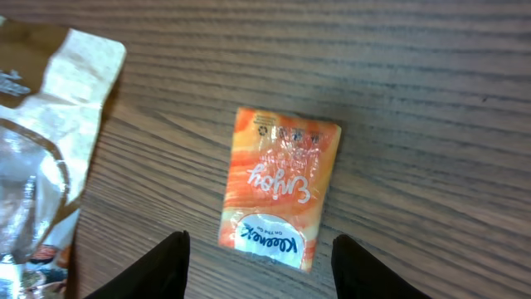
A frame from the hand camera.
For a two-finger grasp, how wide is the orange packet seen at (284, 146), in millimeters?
about 48 mm
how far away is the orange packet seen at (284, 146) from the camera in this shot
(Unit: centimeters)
about 12.8 cm
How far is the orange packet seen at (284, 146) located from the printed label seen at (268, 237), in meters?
about 0.046 m
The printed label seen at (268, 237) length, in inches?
about 1.4 in
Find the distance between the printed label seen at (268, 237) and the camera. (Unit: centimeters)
about 13.4 cm
